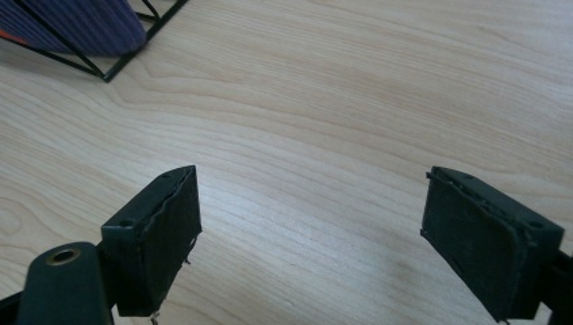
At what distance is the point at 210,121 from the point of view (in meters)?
0.177

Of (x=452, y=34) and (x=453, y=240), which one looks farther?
(x=452, y=34)

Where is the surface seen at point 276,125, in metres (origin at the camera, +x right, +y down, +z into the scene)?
(-0.006, -0.021, 0.169)

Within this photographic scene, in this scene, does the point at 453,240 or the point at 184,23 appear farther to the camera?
the point at 184,23

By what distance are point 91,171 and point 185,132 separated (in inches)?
2.35

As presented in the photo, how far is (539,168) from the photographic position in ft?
0.449

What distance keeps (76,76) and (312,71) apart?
17.3 centimetres

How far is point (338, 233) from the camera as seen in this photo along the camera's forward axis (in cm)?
13.6

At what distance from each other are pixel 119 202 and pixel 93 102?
84 mm

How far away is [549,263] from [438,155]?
0.091 m

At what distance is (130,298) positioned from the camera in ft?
0.219

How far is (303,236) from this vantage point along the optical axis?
0.451ft

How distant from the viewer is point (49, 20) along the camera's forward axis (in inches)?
7.42

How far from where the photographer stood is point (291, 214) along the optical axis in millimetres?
143

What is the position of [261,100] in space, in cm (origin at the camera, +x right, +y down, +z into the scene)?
(-1.5, -3.7, 17.9)

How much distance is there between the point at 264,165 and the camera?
157 mm
